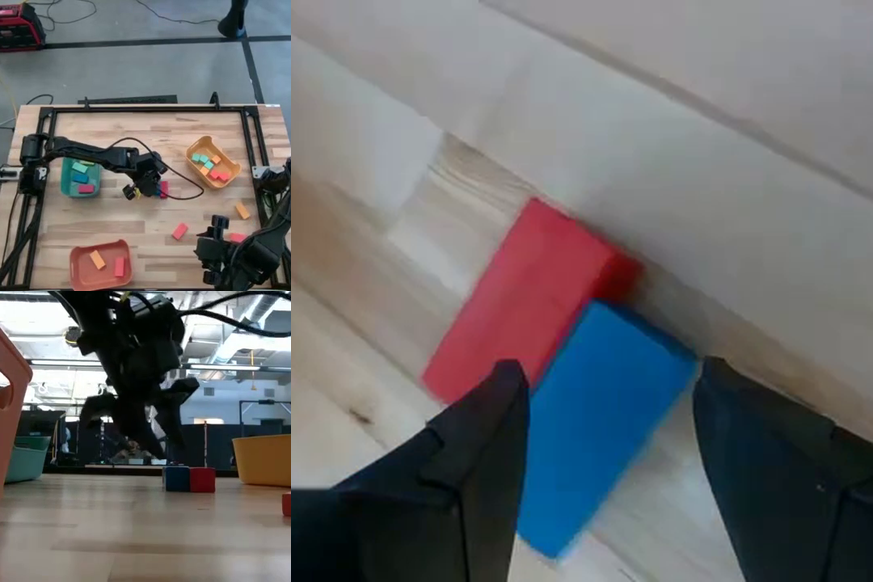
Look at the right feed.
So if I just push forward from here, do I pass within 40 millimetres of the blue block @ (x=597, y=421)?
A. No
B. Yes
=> B.
